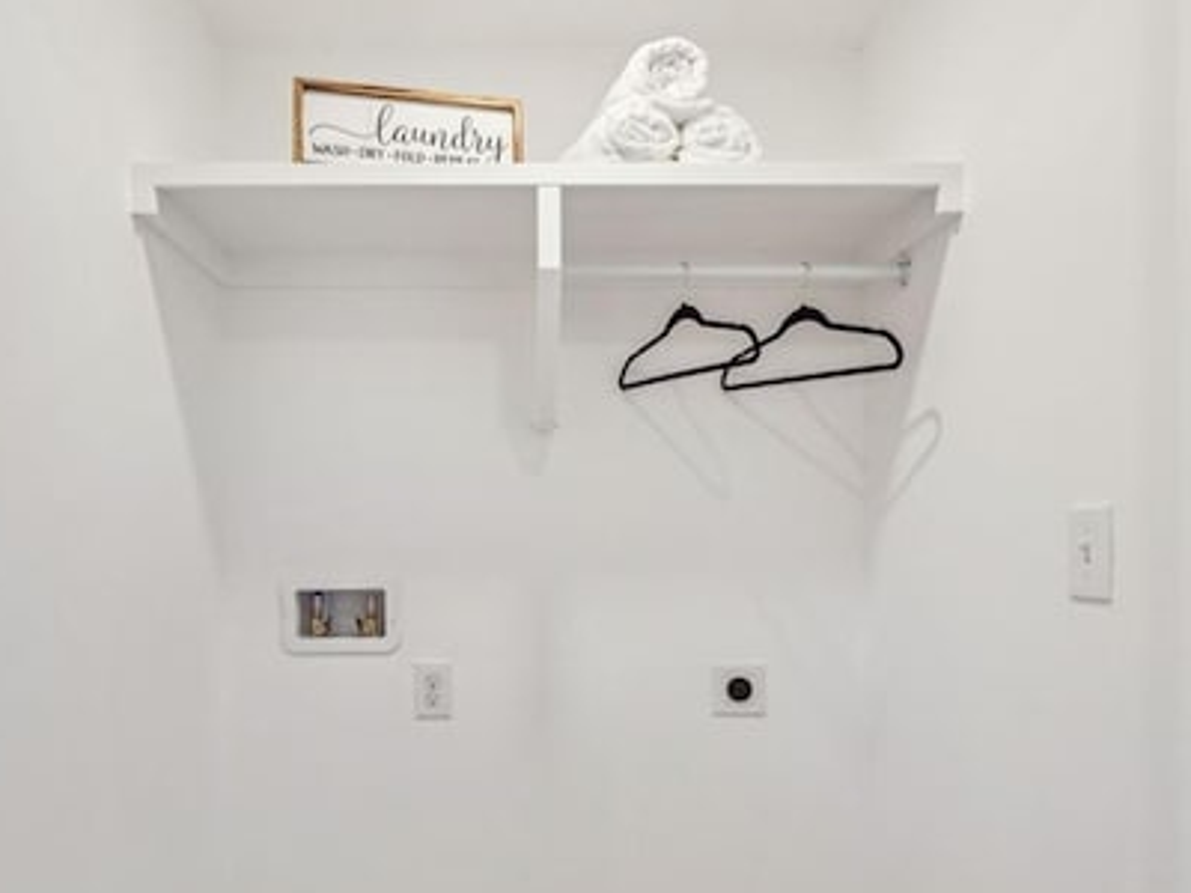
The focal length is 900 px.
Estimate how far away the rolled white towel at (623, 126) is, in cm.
149.8
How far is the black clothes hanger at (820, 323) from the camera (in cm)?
171.9
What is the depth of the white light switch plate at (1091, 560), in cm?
111.8
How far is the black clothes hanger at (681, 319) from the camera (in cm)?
179.7
